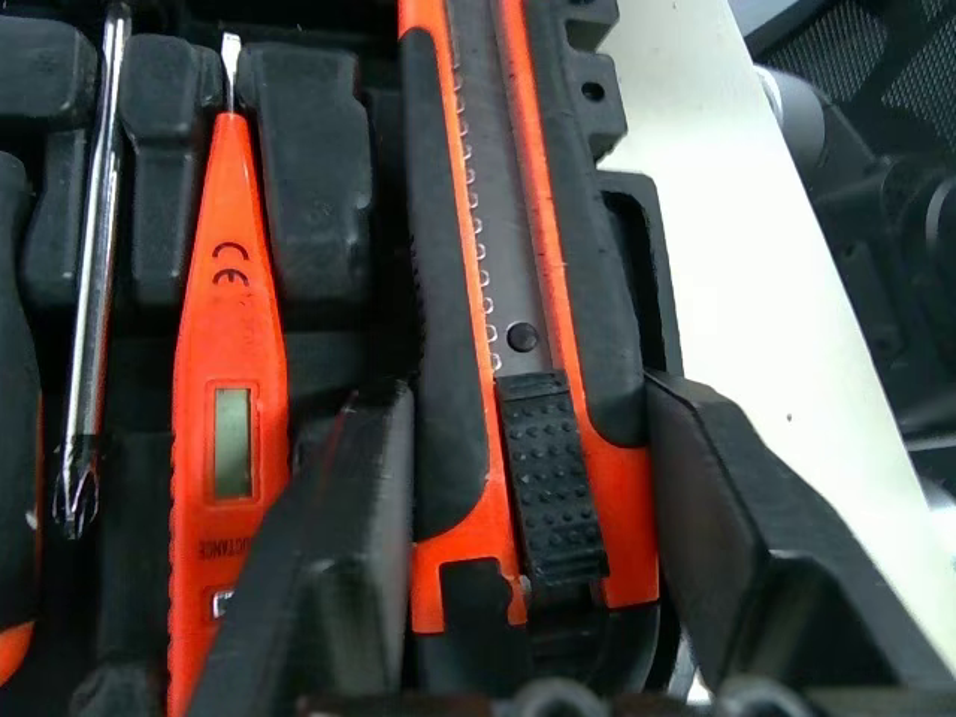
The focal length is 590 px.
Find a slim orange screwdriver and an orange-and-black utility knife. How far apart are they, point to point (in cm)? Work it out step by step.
Slim orange screwdriver: pixel (230, 392), depth ~ 8.5 cm
Orange-and-black utility knife: pixel (535, 545), depth ~ 8.7 cm
Gap across the image ~ 5.0 cm
Depth gap = 8.7 - 8.5 = 0.2 cm
Distance = sqrt(gap across the image**2 + depth gap**2) = sqrt(5.0**2 + 0.2**2) = 5.0 cm
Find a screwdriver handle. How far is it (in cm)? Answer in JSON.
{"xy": [21, 462], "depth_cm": 7.9}
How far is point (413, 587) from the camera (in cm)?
8.5
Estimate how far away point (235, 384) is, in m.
0.086
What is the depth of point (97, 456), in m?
0.084
